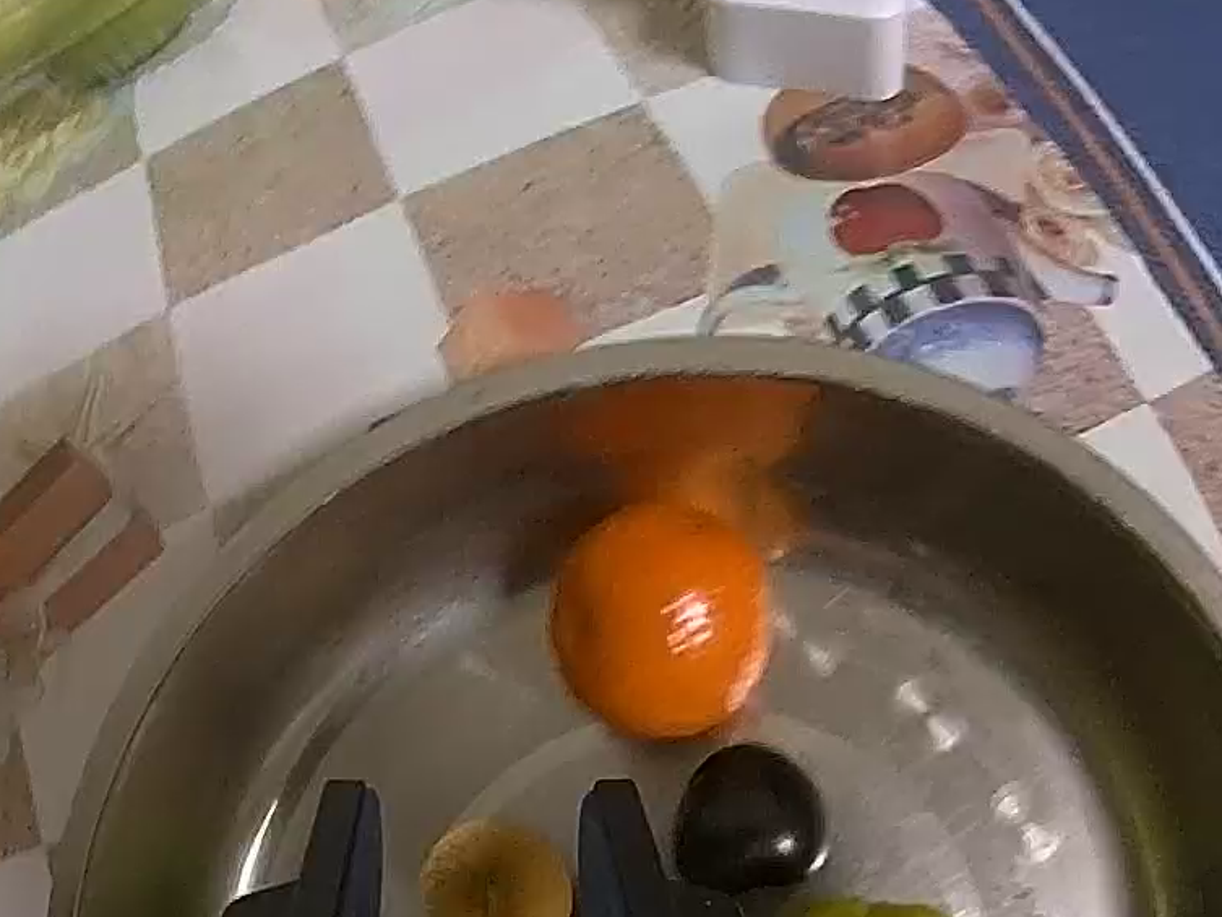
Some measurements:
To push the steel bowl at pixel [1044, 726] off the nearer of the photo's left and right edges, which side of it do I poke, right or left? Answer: left
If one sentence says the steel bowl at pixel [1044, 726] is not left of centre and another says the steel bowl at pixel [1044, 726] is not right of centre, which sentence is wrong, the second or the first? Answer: the second
